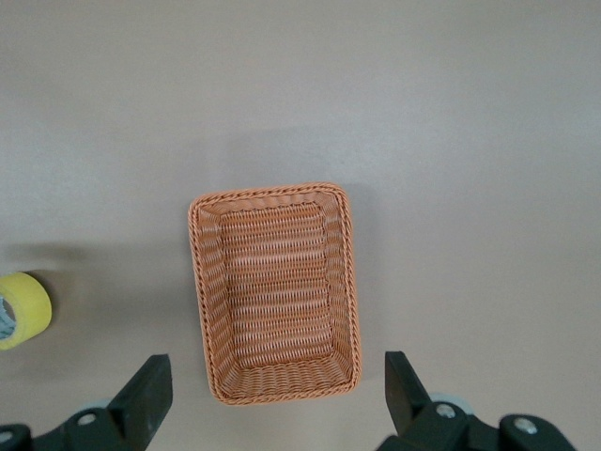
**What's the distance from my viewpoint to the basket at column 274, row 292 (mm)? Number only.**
619

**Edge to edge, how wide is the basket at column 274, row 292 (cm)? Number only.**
24.1

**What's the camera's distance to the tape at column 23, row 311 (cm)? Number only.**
54.6

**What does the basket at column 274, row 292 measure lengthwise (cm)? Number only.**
33.8

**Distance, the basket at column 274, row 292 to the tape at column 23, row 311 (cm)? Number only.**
38.3

